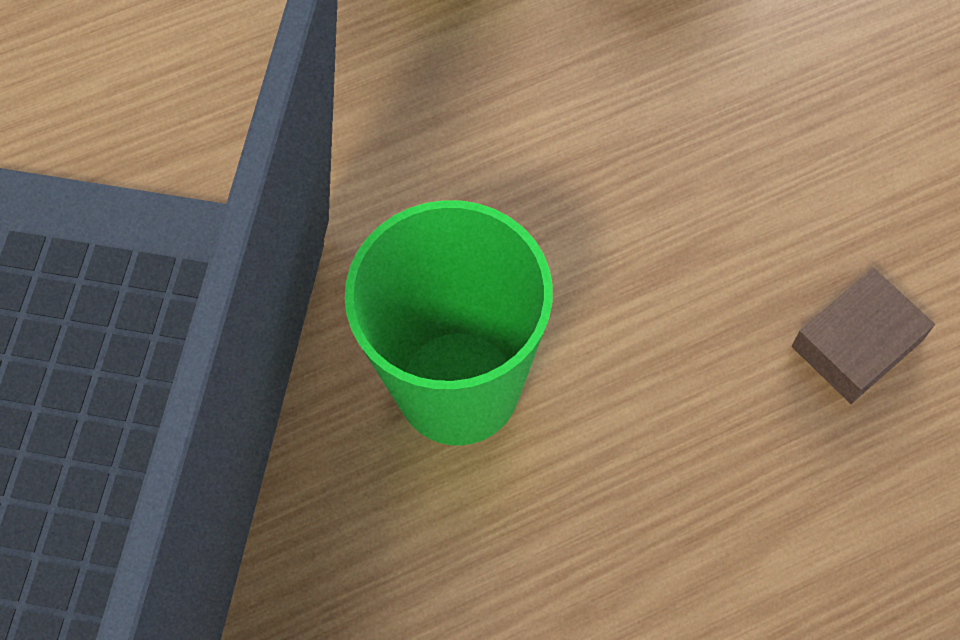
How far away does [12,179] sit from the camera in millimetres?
568

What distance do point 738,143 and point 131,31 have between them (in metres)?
0.283

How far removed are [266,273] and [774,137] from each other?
0.281m

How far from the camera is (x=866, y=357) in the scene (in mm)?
522

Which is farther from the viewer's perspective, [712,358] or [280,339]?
[712,358]

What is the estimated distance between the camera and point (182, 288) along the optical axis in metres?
0.545

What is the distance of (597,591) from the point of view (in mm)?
504

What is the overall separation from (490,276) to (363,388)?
7.9cm

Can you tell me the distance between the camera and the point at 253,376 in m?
0.415

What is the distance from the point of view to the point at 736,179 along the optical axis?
22.62 inches

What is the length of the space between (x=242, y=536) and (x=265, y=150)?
0.641ft

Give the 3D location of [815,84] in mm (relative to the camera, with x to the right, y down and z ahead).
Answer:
(151, -106, 593)

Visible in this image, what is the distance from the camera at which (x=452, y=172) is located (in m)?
0.579

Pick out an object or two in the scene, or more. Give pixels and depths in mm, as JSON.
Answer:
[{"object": "block", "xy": [862, 335], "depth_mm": 526}]

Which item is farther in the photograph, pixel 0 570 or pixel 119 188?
pixel 119 188

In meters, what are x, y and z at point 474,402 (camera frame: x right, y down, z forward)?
(-0.002, 0.029, 0.462)

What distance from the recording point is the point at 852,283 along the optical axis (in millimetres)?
554

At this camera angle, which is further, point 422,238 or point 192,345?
point 422,238
